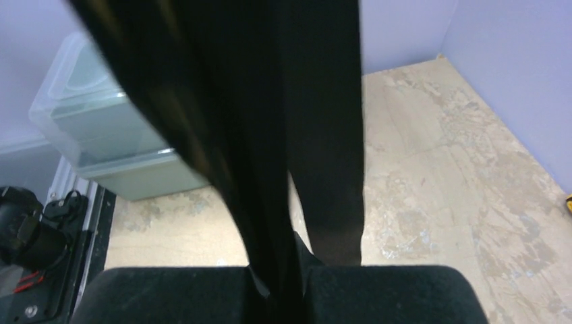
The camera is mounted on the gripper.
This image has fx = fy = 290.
As far as I can tell, the box seen at (102, 129) is 0.375m from the camera.
Depth-wise, of the point at (418, 273) and the point at (384, 113), the nearer is the point at (418, 273).
In camera coordinates, the point at (502, 21) has a depth of 0.483m.
The distance between the lens and the point at (214, 196) is 0.497m.
In this photo, of the point at (432, 63) and the point at (405, 177), the more distant one is the point at (432, 63).
The vector from the point at (432, 63) to the box seen at (102, 129) has a length of 0.632m.
